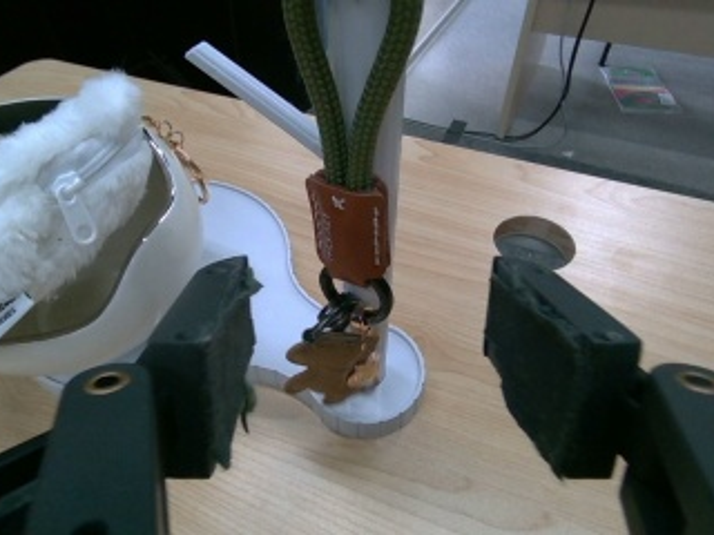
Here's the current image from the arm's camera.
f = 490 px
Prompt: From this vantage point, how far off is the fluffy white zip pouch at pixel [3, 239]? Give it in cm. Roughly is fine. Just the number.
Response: 14

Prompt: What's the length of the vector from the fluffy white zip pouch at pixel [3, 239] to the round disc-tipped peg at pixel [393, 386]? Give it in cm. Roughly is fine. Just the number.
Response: 17

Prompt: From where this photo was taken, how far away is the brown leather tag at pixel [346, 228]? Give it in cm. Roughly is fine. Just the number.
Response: 14

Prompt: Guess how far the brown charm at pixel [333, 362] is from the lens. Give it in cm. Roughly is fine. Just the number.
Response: 19

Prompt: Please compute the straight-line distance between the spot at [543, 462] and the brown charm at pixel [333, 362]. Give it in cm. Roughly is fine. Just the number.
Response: 11

